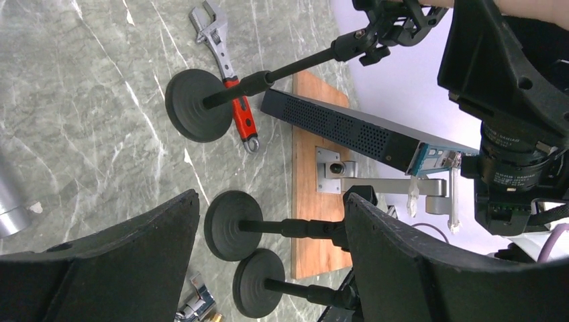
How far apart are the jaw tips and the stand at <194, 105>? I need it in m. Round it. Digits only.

0.30

